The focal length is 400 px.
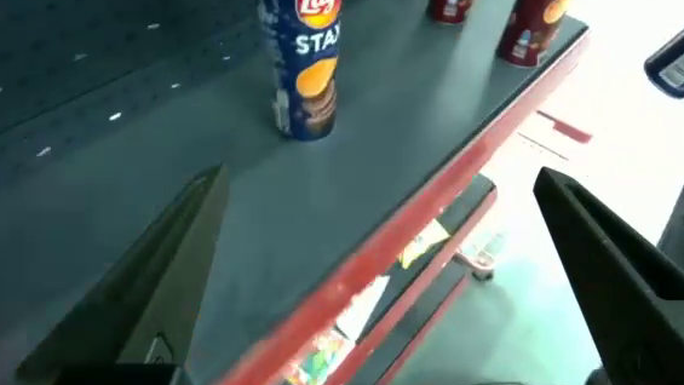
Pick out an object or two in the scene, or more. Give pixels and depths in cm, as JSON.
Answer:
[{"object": "blue chip can", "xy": [302, 56], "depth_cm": 35.2}]

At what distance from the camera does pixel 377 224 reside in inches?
14.69

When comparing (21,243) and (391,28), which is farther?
(391,28)

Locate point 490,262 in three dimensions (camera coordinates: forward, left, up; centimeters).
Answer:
(129.5, -49.5, -23.1)

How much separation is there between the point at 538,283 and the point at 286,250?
124.3 centimetres

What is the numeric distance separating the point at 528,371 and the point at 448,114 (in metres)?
1.039

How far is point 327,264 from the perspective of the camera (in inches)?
13.68

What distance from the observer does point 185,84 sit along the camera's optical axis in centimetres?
48.2

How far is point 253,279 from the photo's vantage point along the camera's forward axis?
339mm

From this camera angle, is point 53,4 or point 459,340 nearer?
point 53,4

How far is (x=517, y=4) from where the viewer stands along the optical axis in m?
0.497

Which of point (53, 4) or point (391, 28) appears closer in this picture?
point (53, 4)

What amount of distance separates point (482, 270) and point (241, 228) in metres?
1.072

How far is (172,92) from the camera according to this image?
18.68 inches

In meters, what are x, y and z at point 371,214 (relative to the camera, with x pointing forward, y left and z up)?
(0.380, -0.029, -0.022)

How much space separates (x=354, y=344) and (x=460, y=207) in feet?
1.309

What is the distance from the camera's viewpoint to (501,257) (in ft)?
4.470

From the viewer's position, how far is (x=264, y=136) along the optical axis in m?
0.445
